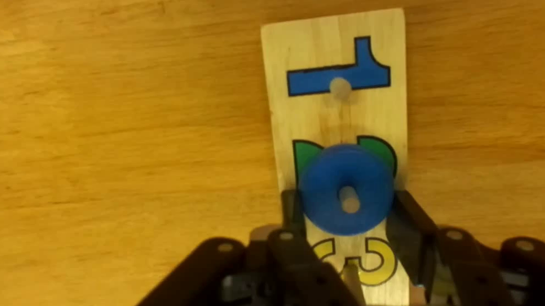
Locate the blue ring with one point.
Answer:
(325, 185)

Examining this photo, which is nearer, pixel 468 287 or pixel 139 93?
pixel 468 287

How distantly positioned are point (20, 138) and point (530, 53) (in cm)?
21.8

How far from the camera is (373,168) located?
15.8 centimetres

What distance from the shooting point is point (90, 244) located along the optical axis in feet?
0.640

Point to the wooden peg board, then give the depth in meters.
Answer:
[305,117], 0.165 meters

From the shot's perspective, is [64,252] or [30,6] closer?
[30,6]

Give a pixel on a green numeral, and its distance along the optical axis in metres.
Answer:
(306, 154), 0.169 metres

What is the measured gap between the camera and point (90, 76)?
173mm

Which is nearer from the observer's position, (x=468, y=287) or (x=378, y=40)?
(x=468, y=287)

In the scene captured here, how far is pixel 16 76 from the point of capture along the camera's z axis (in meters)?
0.175

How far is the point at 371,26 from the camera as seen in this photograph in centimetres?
15.4

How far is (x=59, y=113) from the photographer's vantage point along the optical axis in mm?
178

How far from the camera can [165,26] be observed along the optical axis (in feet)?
0.544

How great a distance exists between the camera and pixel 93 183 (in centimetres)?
18.6

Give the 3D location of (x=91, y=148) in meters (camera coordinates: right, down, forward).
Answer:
(-0.080, -0.002, 0.182)

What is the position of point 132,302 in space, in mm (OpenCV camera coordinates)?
(-71, 76, 203)

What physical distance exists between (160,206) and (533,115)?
16.7 cm

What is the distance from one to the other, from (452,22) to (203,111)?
106 mm

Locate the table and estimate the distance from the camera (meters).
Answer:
(90, 138), 0.180 meters

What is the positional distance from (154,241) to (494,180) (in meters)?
0.158
